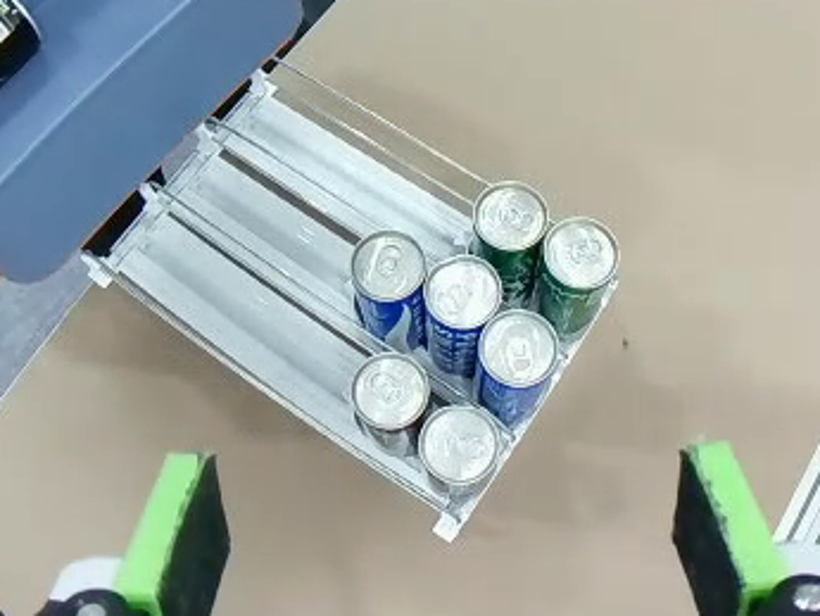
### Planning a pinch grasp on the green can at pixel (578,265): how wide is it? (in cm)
4.8 cm.

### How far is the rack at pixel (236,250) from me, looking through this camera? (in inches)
28.1 in.

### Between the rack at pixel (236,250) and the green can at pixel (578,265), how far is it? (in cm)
30.6 cm.

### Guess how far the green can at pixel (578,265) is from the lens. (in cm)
56.5 cm.

